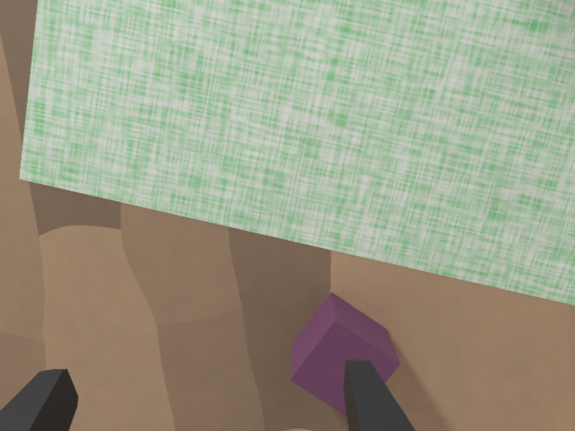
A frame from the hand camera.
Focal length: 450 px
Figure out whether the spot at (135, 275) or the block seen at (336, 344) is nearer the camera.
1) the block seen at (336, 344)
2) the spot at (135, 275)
1)
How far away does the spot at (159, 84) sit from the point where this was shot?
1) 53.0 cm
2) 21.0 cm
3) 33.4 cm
2)
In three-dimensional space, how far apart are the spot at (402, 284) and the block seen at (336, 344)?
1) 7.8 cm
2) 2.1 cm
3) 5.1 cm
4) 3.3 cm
3)
